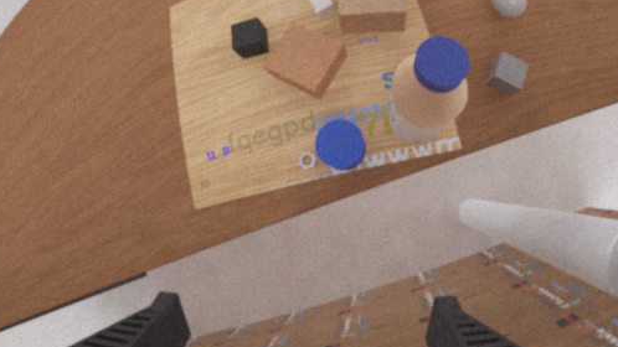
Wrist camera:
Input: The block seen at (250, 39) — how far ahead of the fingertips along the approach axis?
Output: approx. 274 mm
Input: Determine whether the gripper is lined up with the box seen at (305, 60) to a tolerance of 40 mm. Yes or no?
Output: no
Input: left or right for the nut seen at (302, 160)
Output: left
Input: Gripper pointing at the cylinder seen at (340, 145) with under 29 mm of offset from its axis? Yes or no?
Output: yes
